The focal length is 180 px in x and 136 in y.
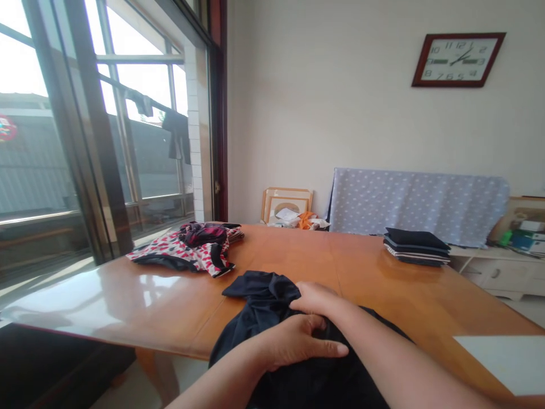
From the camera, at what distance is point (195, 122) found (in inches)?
59.05

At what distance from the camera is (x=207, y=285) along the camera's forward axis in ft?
1.734

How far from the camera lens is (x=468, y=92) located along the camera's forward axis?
1.199 m

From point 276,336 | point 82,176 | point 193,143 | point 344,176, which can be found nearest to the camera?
point 276,336

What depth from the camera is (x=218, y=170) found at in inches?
62.66

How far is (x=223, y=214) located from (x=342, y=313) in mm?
1591

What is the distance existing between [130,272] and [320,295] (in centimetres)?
63.1

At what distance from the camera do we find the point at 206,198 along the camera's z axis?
68.87 inches

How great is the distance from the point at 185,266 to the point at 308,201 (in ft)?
4.402

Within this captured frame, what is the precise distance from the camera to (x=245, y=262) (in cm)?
64.9

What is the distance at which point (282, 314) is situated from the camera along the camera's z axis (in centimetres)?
37.5

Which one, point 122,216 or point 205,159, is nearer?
point 122,216

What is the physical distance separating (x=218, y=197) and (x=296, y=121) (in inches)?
44.62

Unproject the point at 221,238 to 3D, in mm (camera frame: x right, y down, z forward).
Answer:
(-195, 180, 734)

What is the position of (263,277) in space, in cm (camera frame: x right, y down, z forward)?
(-2.3, 27.6, 50.8)

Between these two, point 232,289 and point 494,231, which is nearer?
point 232,289

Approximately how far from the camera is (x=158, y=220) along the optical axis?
1.900m

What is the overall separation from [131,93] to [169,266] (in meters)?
2.226

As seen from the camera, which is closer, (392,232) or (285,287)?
(285,287)

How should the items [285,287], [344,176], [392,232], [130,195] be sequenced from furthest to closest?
[130,195] > [344,176] > [392,232] > [285,287]

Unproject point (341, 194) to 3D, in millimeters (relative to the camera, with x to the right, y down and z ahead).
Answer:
(574, -110, 1446)

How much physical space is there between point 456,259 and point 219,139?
2.690 meters

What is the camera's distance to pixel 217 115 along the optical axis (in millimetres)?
1469
